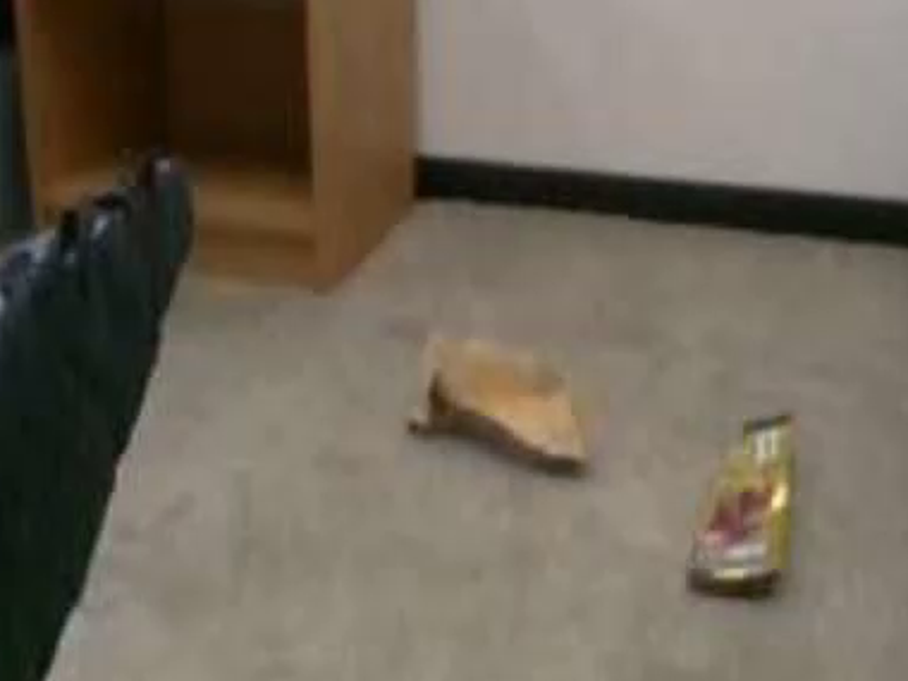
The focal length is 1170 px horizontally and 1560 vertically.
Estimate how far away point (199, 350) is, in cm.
127.0
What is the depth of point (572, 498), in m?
1.04
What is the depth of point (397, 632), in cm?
88.0
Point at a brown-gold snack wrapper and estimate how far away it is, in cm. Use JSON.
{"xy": [741, 548], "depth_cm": 95.3}
